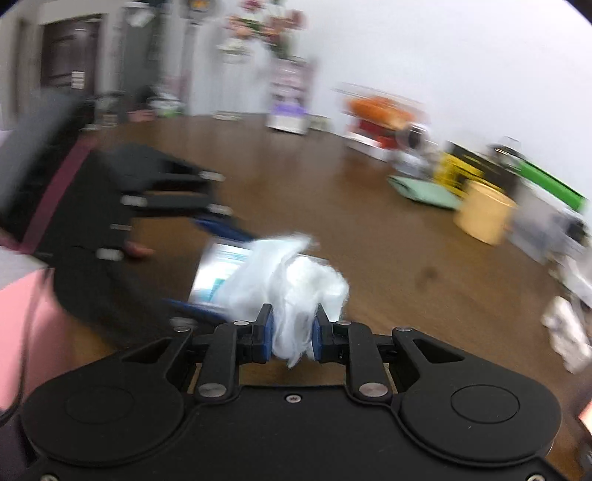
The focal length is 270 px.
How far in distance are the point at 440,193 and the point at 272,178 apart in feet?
1.094

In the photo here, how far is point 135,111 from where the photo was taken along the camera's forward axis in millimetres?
2221

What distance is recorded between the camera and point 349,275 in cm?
26.7

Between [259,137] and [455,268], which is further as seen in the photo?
[259,137]

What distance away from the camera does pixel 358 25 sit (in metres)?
0.687

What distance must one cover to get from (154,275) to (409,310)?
0.236m

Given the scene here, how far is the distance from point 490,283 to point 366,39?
0.822 metres

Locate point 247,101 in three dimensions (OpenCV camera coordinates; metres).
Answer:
(-0.225, -0.736, 1.276)

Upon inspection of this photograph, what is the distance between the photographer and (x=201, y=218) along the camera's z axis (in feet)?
0.626

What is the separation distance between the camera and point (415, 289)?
0.263m

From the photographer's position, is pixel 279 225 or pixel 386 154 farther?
pixel 386 154

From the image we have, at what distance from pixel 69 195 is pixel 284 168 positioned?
0.409 m

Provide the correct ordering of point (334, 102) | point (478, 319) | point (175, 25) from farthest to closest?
point (175, 25), point (334, 102), point (478, 319)

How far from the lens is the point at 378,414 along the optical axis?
0.154 feet

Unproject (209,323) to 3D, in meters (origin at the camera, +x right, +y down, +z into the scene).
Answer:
(-0.052, 0.051, 0.168)

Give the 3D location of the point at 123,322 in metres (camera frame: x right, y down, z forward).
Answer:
(-0.099, 0.046, 0.137)

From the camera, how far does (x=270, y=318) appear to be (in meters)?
0.122

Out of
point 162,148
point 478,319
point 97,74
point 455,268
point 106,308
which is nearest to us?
point 106,308

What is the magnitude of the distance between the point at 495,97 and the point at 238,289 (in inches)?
28.78

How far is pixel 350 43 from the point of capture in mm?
743

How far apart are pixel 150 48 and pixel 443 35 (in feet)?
9.887

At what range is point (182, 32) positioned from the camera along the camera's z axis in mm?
1814

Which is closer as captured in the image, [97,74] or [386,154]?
[386,154]
